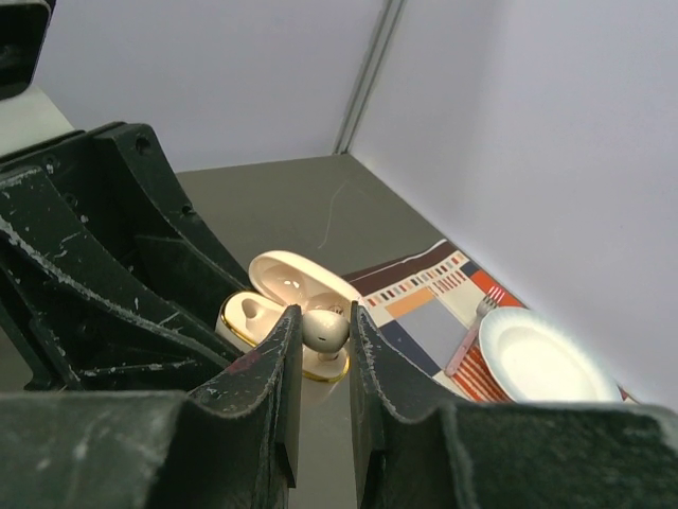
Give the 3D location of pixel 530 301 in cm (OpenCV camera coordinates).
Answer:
(34.2, 7.8, 73.9)

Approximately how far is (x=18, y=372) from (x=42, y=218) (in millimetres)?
332

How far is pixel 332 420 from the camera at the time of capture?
17.16 inches

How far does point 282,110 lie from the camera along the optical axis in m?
0.793

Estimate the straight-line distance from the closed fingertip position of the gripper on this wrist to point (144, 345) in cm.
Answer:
7.0

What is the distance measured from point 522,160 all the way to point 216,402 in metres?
0.726

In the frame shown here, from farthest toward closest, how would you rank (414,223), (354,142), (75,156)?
1. (354,142)
2. (414,223)
3. (75,156)

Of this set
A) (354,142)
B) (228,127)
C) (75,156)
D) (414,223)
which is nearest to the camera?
(75,156)

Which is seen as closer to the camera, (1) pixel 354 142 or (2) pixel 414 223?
(2) pixel 414 223

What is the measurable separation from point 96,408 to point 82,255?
0.120 m

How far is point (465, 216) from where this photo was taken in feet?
2.601

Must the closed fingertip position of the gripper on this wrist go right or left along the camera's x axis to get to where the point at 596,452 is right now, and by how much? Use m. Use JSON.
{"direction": "right", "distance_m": 0.024}

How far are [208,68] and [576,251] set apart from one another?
0.655 m

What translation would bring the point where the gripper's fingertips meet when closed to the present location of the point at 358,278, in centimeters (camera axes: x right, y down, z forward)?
(3.3, 1.0, 47.1)

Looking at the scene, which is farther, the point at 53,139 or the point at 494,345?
the point at 494,345

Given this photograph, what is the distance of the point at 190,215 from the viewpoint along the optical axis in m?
0.178

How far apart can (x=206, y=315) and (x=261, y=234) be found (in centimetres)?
44.4

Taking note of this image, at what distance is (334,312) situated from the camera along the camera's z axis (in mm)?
148

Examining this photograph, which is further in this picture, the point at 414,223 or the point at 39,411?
the point at 414,223

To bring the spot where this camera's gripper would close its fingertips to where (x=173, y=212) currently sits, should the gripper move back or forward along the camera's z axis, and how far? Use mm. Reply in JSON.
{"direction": "forward", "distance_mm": 23}

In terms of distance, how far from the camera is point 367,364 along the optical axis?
9.7 centimetres

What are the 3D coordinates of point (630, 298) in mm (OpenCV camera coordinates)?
(445, 62, 625)

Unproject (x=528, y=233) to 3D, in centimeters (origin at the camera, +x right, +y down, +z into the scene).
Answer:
(32.7, -4.2, 71.5)

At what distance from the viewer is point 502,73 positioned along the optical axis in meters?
0.682

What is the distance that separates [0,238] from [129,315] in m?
0.043

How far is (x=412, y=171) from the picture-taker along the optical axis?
853 mm

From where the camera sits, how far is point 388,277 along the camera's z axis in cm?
64.4
